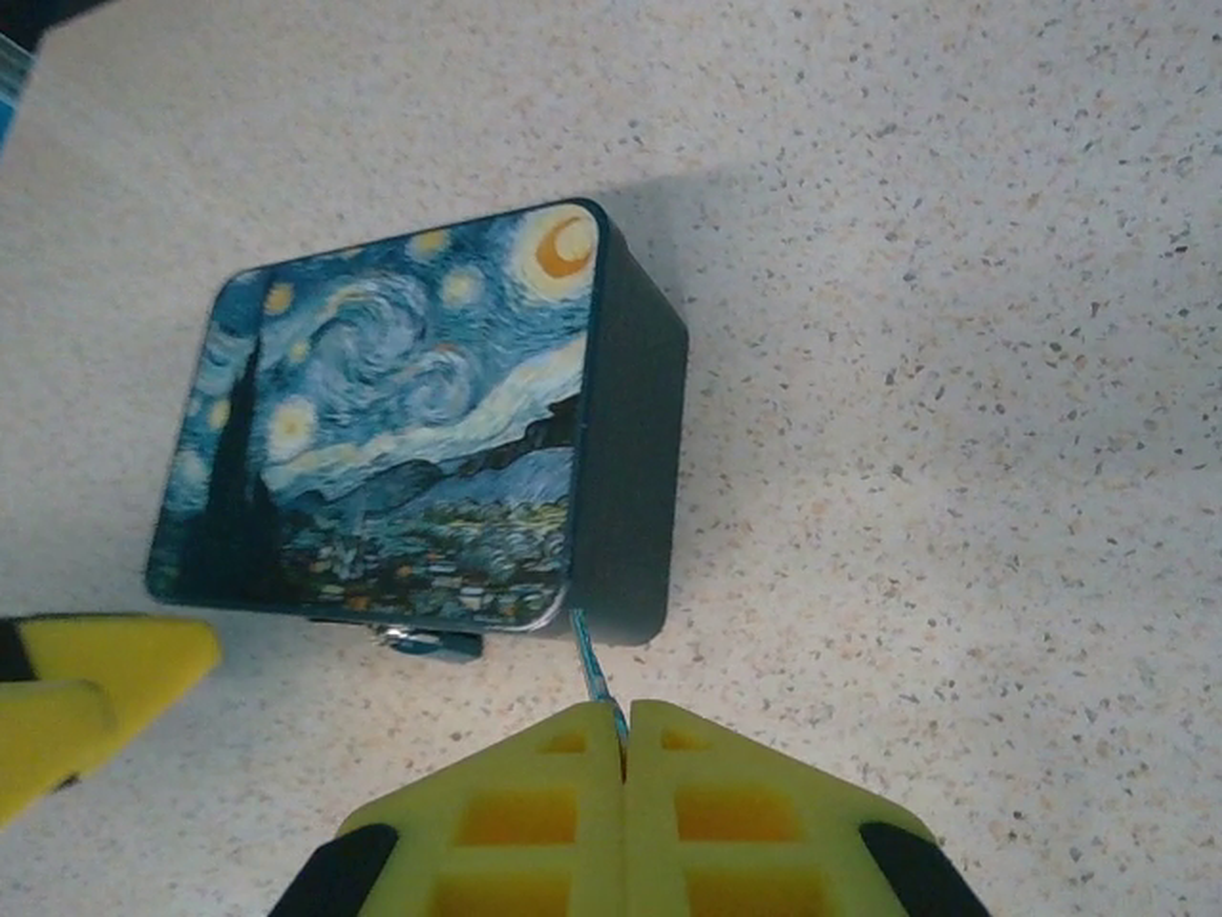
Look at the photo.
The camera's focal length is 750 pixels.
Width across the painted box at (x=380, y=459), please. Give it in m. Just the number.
0.184
